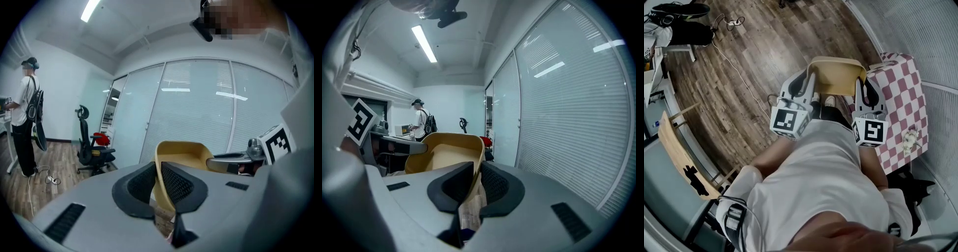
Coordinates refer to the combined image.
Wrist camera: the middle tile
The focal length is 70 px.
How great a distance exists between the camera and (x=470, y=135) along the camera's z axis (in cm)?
13.9

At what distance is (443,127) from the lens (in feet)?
8.843

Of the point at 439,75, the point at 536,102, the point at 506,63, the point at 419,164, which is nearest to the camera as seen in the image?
the point at 419,164

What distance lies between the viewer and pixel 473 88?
8.953 feet

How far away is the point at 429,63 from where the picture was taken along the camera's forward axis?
6.667 feet

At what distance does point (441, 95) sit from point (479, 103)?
150.9 cm

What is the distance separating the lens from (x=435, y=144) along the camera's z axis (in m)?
0.168

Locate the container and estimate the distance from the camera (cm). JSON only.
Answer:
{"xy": [442, 155], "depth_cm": 15.3}

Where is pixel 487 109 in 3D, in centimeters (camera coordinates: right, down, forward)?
(43.7, -59.6, 285.8)

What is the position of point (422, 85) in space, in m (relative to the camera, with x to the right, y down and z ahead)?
(-2.206, -1.581, 2.426)

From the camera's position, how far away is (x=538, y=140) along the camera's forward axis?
0.628 metres

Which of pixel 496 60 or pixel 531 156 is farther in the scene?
pixel 496 60

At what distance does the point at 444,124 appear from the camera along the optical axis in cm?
268.8

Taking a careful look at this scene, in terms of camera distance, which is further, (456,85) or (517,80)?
(456,85)

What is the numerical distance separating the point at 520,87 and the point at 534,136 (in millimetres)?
658

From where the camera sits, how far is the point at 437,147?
16.7 cm

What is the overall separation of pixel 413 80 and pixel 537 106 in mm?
4008

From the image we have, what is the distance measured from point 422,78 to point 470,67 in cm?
208.1
